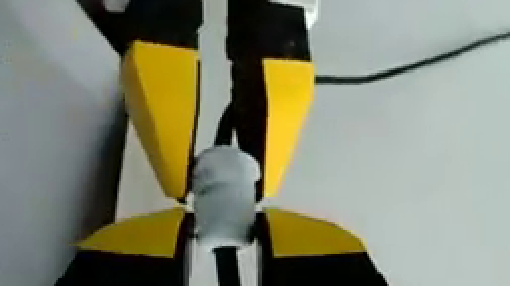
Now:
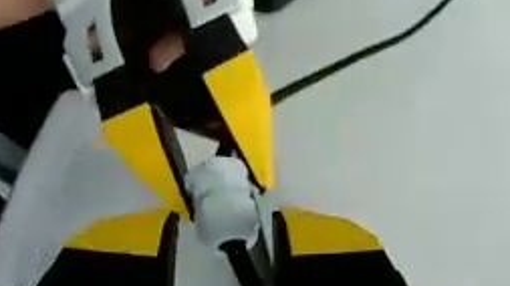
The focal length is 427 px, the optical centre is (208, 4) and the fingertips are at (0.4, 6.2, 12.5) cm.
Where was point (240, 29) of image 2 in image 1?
[308, 31]
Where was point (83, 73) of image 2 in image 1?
out of view
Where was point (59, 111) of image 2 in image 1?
out of view
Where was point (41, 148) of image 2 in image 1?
out of view
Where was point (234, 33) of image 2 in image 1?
[304, 33]
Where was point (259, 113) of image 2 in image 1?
[293, 128]
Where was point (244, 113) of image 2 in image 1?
[285, 125]
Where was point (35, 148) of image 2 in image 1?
out of view
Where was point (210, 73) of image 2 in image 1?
[271, 63]
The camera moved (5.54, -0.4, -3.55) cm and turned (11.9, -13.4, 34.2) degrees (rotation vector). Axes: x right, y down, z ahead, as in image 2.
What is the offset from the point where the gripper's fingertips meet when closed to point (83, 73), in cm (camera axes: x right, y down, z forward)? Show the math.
In image 1: out of view, so can't triangulate
Depth ≈ 17.6 cm
Right of the camera ≈ -5.4 cm
Down from the camera ≈ 3.0 cm
Offset = (right, down, depth) − fingertips = (-5.4, 3.0, 17.6) − (0.4, 6.2, 12.5) = (-5.8, -3.2, 5.1) cm
If I closed now, would that point be between the fingertips? no
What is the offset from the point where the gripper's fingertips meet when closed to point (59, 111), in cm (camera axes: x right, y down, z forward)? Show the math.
In image 1: out of view, so can't triangulate
Depth ≈ 32.7 cm
Right of the camera ≈ -12.2 cm
Down from the camera ≈ 8.8 cm
Offset = (right, down, depth) − fingertips = (-12.2, 8.8, 32.7) − (0.4, 6.2, 12.5) = (-12.6, 2.6, 20.2) cm
If I closed now, would that point be between the fingertips? no
